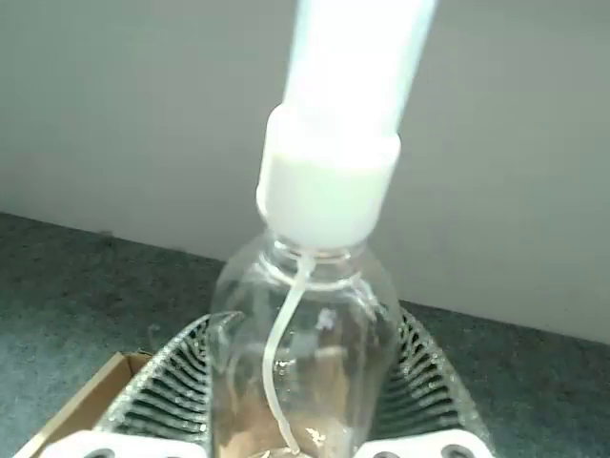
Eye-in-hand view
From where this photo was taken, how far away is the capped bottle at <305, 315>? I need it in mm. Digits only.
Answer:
96
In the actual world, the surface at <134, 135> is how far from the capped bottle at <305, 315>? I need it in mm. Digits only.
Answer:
247
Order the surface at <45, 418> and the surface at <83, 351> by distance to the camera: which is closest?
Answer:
surface at <45, 418>
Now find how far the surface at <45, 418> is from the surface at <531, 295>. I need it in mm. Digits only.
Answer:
307
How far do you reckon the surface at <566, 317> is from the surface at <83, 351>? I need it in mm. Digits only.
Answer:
322
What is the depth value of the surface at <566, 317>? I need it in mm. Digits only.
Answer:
304
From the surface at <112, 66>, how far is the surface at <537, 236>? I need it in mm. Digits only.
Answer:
286
